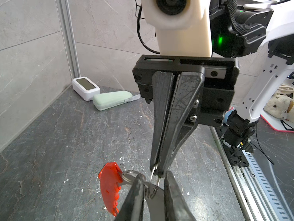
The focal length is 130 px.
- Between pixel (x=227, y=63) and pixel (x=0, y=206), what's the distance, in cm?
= 50.7
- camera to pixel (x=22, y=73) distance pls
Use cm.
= 46.1
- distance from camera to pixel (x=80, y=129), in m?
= 0.503
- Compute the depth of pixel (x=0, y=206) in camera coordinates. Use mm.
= 322
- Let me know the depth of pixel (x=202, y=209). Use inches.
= 14.1
